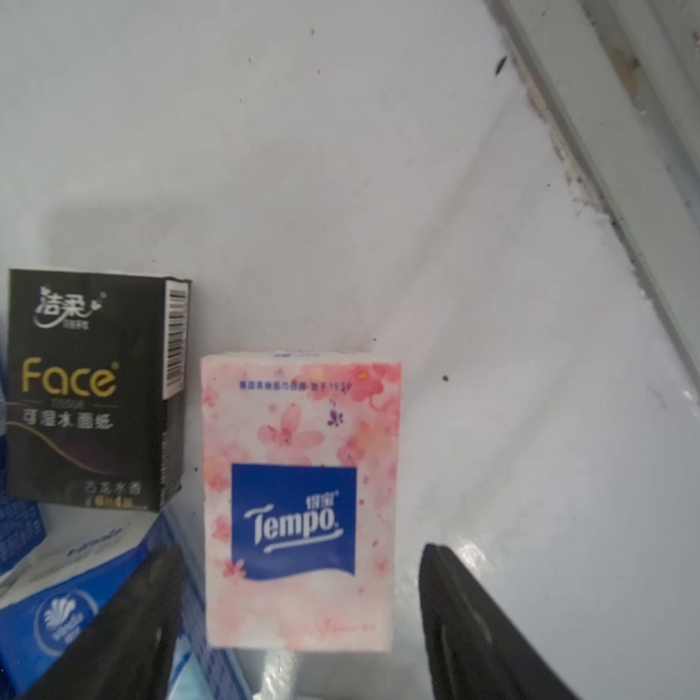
If a scanner read the photo column by column starting from the right, which would it reach first: the black packet at column 97, row 328 or the pink packet at column 302, row 414?
A. the black packet
B. the pink packet
B

If the pink packet at column 302, row 414 were shoved straight away from the black packet at column 97, row 328, which way would it slide in the camera's view, right or left?
A. right
B. left
A

